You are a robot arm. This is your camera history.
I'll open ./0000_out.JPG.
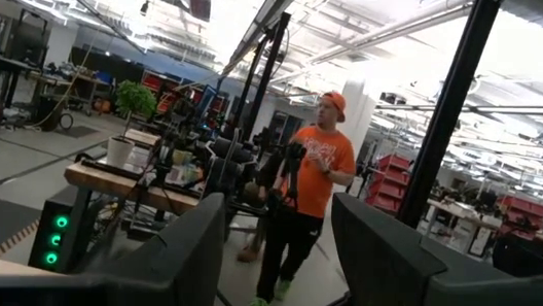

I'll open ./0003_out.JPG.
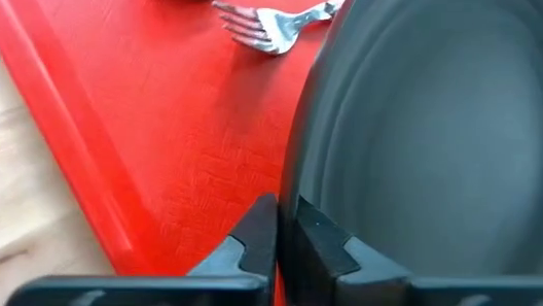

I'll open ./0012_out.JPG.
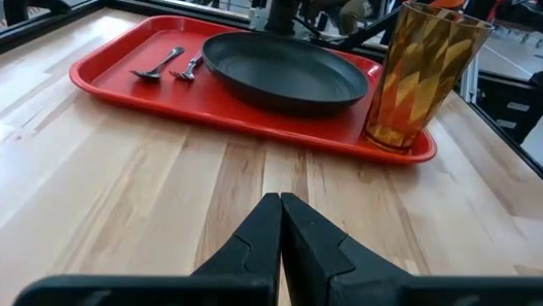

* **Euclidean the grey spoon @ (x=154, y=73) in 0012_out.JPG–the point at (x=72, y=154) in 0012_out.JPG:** 19 centimeters
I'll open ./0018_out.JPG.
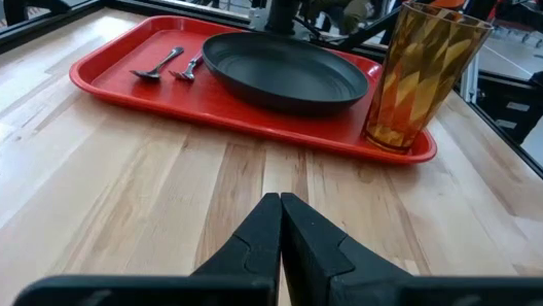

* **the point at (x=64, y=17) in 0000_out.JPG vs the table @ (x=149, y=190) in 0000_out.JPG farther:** the point at (x=64, y=17) in 0000_out.JPG
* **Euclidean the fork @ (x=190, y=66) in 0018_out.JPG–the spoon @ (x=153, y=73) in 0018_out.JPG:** 6 centimeters
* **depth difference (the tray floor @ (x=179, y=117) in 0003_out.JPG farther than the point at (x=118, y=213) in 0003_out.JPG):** 3 centimeters
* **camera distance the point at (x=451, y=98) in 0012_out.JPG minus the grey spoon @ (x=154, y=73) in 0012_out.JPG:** 19 centimeters
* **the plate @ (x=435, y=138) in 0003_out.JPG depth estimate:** 13 centimeters
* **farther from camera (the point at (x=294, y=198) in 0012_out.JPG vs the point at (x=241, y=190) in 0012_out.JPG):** the point at (x=241, y=190) in 0012_out.JPG
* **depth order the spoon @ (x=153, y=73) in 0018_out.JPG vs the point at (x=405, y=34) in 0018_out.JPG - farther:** the spoon @ (x=153, y=73) in 0018_out.JPG
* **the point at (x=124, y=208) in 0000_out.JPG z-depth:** 259 centimeters
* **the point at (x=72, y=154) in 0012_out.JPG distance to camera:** 30 centimeters
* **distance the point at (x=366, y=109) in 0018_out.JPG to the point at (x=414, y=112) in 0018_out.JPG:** 12 centimeters
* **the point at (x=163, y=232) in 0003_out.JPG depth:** 13 centimeters
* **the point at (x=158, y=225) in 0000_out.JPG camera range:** 261 centimeters
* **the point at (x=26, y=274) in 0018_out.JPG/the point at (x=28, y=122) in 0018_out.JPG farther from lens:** the point at (x=28, y=122) in 0018_out.JPG
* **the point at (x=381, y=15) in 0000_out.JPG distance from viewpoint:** 408 centimeters
